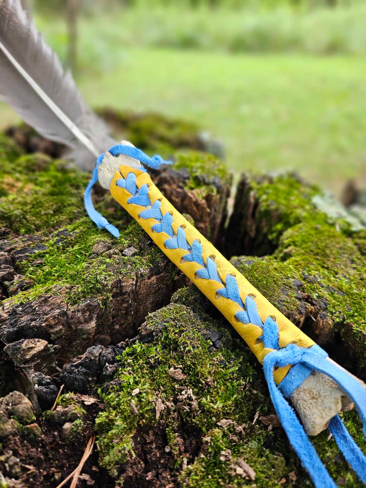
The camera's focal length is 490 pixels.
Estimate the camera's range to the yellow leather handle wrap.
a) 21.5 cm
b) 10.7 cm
a) 21.5 cm
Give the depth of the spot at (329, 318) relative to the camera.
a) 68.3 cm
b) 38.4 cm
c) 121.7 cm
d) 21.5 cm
d) 21.5 cm
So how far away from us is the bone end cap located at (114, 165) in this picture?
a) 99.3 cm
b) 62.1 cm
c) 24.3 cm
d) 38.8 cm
c) 24.3 cm
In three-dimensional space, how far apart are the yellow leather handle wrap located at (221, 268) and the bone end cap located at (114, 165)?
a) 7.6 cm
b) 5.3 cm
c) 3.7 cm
a) 7.6 cm
